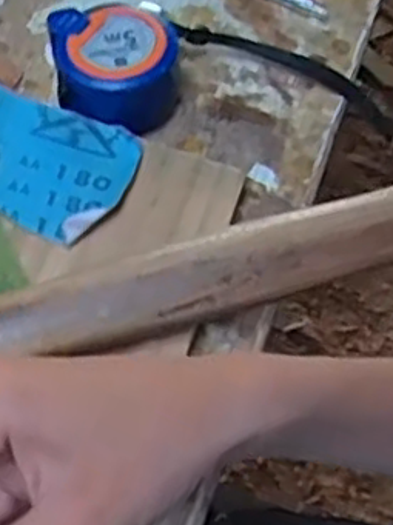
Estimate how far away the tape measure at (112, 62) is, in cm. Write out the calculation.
Opposite edges: (134, 6), (134, 134)
Real size ≈ 6.4 cm
Size in the image = 134 - 6 = 128 px
Focal length ≈ 930 px
Distance from the camera = focal length · real size / size in the image = 930 · 6.4 / 128 = 46.5 cm
